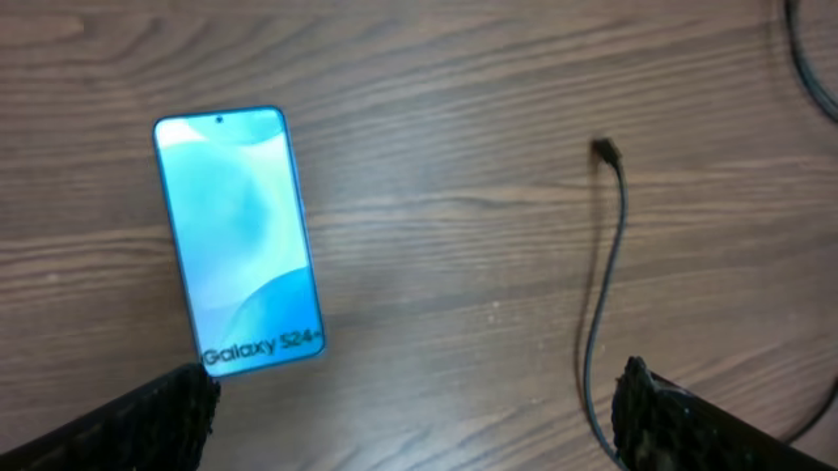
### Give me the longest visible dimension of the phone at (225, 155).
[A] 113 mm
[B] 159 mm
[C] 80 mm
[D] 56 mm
B

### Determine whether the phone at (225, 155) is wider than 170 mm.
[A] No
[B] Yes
A

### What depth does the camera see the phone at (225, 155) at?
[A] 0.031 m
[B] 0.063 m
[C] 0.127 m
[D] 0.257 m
D

